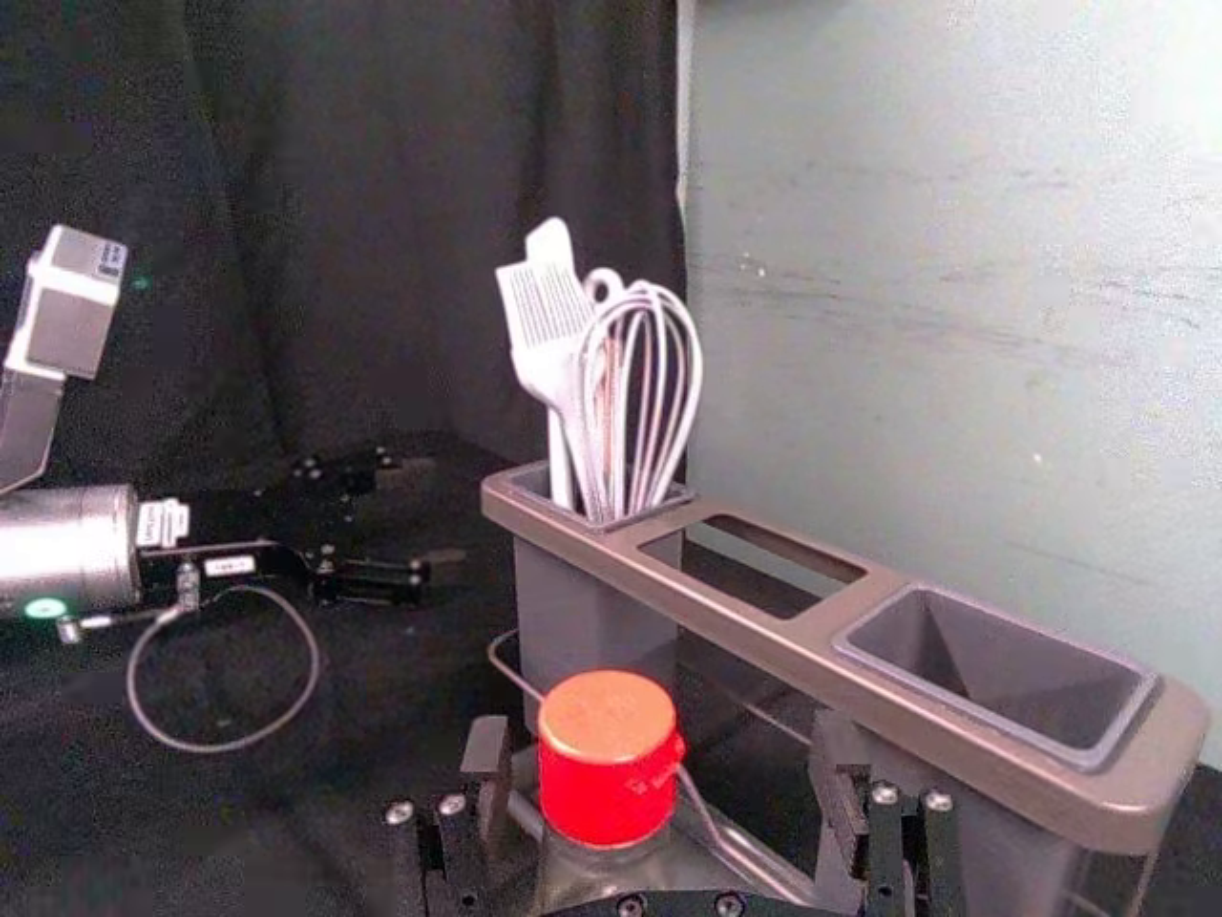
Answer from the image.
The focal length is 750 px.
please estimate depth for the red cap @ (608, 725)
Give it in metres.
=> 0.152 m
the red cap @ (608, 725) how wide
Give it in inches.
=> 1.1 in
